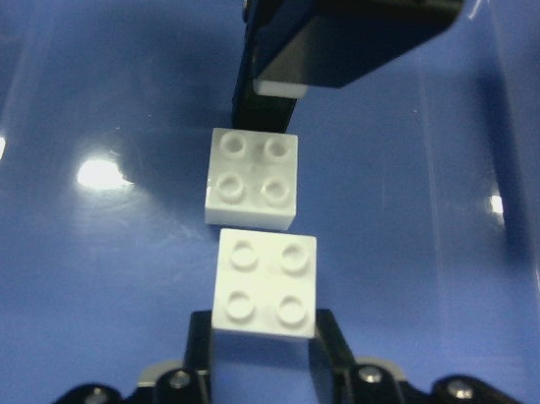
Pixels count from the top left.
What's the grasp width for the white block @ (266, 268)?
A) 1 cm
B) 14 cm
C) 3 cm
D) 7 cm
C) 3 cm
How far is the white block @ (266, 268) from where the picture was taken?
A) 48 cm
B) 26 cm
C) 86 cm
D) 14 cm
D) 14 cm
